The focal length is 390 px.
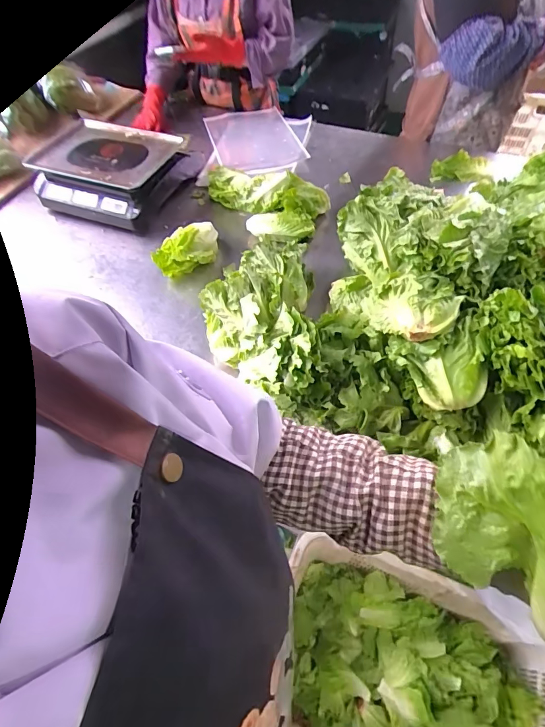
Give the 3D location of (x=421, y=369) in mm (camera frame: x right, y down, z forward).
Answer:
(219, 9, 571)

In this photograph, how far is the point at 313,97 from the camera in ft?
5.811

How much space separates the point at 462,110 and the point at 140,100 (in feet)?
3.169

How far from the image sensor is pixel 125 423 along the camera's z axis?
20.5cm

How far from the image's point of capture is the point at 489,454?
296mm

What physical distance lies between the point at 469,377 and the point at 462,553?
0.995 feet

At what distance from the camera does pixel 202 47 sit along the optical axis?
954mm

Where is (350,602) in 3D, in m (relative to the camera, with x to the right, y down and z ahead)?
(0.210, 0.641, 1.046)

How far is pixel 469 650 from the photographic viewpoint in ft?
3.244

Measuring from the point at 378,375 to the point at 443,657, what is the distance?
0.855 m

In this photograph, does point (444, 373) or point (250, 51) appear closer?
point (444, 373)

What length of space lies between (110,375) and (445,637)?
1194 mm

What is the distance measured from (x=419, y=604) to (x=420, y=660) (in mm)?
126

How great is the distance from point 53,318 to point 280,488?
241 mm

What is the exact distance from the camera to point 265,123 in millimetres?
1149

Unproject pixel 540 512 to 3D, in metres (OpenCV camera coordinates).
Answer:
(0.168, 0.093, 0.244)

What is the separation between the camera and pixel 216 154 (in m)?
1.086

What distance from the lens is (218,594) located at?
0.210 meters

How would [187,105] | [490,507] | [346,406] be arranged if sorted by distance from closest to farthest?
1. [490,507]
2. [346,406]
3. [187,105]

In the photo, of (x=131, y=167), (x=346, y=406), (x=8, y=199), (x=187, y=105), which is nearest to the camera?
(x=346, y=406)

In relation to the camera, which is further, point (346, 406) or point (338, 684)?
point (338, 684)

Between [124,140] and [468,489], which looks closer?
[468,489]

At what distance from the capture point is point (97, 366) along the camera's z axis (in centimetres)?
19.6
